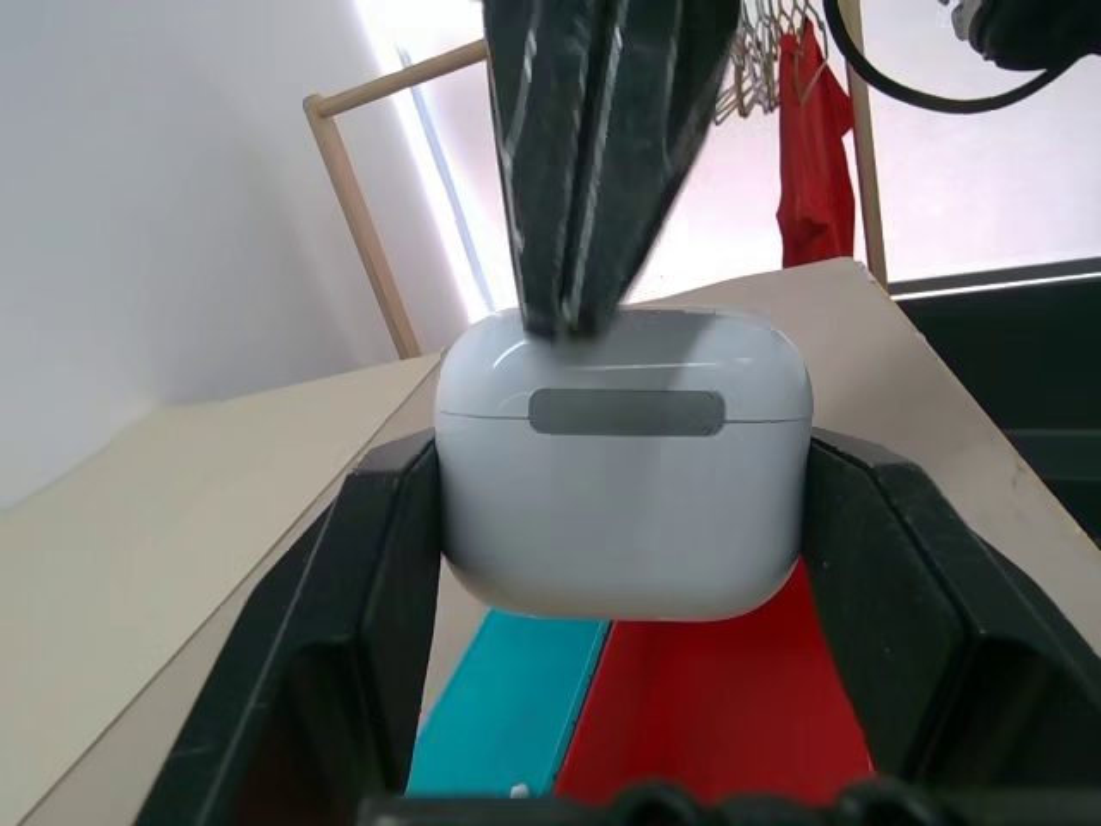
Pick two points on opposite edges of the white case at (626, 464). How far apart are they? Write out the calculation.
True span ≈ 4.7 cm
Edge pixels: (441, 464), (804, 464)
Span in pixels = 804 - 441 = 363 px
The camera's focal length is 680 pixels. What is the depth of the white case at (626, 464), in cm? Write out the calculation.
Distance from the camera = focal length · true span / span in pixels = 680 · 4.7 / 363 = 8.8 cm
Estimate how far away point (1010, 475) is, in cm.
27.0
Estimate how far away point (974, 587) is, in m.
0.061
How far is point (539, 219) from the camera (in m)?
0.073
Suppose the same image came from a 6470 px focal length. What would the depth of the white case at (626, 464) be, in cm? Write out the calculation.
Distance from the camera = focal length · true span / span in pixels = 6470 · 4.7 / 363 = 83.8 cm
